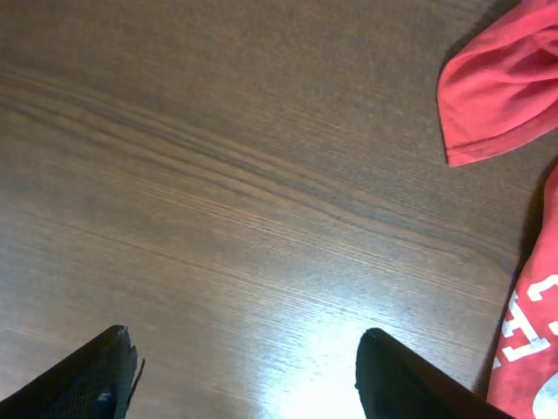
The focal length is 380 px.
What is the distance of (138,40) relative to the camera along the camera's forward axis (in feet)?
0.875

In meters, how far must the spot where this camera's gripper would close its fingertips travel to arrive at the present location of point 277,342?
0.244

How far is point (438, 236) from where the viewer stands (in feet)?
1.060

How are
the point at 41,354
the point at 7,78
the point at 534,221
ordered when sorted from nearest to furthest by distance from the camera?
the point at 7,78
the point at 41,354
the point at 534,221

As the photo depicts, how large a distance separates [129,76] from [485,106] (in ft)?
0.887

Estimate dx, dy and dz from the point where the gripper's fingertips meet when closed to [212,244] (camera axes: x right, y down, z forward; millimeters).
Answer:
(-45, -6, 208)

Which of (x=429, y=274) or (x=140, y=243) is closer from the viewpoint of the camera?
(x=140, y=243)

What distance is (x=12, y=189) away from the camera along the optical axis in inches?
10.81

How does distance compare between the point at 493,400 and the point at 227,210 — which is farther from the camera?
the point at 493,400

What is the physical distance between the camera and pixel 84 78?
0.266 metres

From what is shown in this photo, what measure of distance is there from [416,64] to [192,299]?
0.255m

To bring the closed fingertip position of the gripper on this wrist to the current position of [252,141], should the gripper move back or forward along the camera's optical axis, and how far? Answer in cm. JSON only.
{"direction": "forward", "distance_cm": 19.6}

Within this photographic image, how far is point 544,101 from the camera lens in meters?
0.302

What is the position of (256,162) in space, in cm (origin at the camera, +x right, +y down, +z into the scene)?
(-1.8, -3.7, 29.4)

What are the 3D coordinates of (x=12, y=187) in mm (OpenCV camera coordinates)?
(-208, -17, 274)

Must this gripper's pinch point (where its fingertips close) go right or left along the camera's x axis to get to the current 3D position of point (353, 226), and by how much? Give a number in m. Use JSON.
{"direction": "right", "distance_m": 0.069}

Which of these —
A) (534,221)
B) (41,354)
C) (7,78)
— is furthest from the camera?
(534,221)

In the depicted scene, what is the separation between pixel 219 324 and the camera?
0.316m

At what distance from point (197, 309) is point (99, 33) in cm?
22.6

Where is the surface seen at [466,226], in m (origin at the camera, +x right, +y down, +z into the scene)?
(0.153, 0.014, 0.324)

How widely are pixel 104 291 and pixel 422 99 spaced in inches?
11.65

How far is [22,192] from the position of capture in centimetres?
27.6

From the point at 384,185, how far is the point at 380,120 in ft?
0.167

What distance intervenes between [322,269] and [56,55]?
263 millimetres

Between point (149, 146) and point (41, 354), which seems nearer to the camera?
point (149, 146)

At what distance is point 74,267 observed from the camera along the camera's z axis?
11.50 inches

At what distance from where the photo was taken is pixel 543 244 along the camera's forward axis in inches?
12.41
